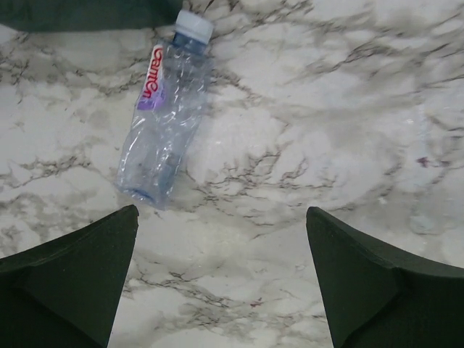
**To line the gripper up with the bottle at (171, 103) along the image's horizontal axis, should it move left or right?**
Left

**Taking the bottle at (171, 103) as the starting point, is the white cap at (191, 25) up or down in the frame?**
Up

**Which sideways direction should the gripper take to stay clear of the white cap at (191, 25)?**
Right

